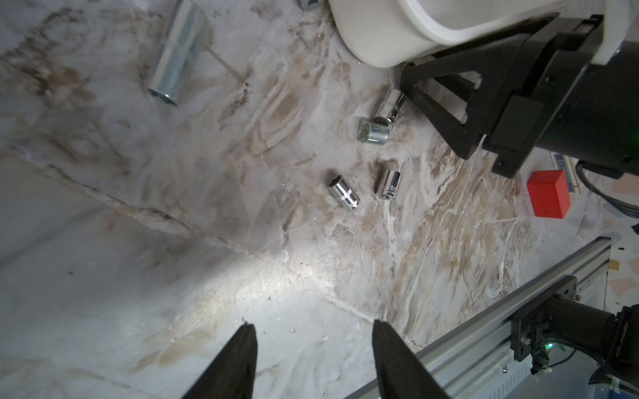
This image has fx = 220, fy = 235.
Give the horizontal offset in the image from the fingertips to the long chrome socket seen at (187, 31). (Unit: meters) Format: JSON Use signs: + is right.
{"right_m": -0.07}
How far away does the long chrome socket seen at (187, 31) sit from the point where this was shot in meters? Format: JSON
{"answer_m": 0.11}
